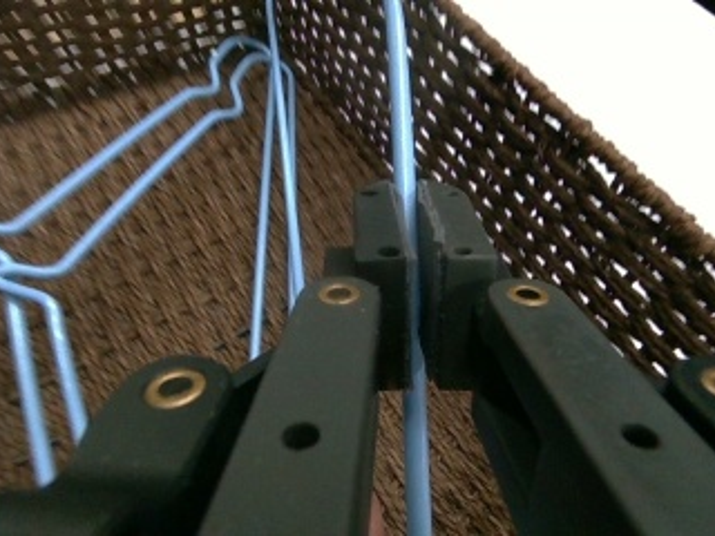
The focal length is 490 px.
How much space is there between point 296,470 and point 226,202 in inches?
9.37

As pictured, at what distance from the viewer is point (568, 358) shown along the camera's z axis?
6.4 cm

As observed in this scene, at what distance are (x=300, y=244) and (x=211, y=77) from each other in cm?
13.9

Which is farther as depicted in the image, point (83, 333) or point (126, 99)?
point (126, 99)

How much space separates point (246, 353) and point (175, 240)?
7.3cm

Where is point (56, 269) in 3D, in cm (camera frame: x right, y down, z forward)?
(-14.0, 0.1, 23.2)

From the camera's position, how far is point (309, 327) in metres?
0.07

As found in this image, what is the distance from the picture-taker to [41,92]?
27.9 cm

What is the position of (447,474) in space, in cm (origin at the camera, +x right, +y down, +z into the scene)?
(4.1, 9.3, 21.5)

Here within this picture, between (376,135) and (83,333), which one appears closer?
(83,333)

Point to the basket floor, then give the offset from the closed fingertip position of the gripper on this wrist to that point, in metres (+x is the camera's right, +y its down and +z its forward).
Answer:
(161,291), offset (-0.103, 0.016, 0.129)

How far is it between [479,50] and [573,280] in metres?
0.11

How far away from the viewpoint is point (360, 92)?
0.929ft

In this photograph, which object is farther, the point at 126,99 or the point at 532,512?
the point at 126,99

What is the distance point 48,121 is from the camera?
0.28 metres

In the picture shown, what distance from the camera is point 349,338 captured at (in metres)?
0.07

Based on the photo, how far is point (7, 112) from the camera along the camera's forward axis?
27.2 centimetres

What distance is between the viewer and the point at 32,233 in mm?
239
